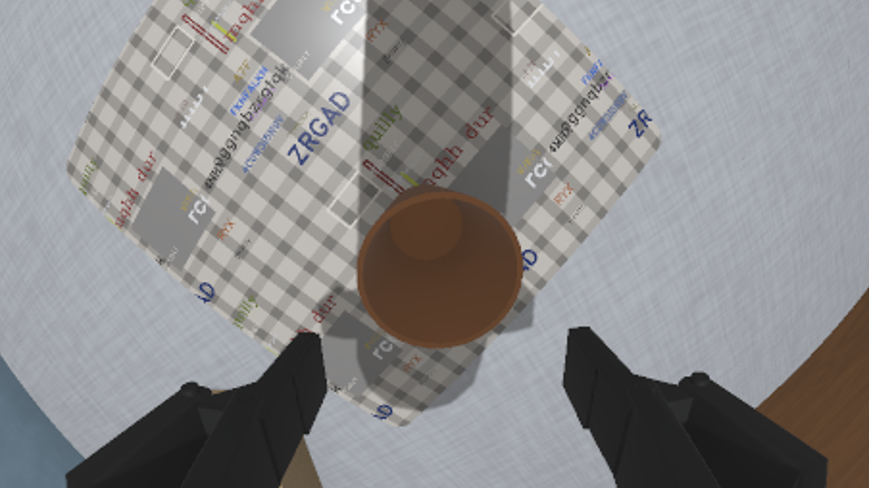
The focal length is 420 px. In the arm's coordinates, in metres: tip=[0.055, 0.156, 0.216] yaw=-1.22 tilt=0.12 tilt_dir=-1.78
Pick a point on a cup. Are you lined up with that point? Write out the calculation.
Cup: at (439, 268)
Where the gripper would land: (416, 226)
Gap right in the picture ≈ 0.014 m
Gap up in the picture ≈ -0.025 m
Picture right, in the arm's axes = (cos(yaw), sin(yaw)) = (cos(-1.22), sin(-1.22)) = (0.344, -0.939)
Picture up, in the arm's axes = (-sin(yaw), cos(yaw)) = (0.939, 0.344)
Move = gap right × picture right + gap up × picture up = 0.014 × (0.344, -0.939) + (-0.025) × (0.939, 0.344) = (-0.019, -0.022) m
Goal = tip + move = (0.055, 0.156) + (-0.019, -0.022) = (0.036, 0.134) m
Length of the move = √((-0.019)² + (-0.022)²) = 0.029 m
Lined up (within 0.02 m)? 0.029 ≥ 0.02, so no
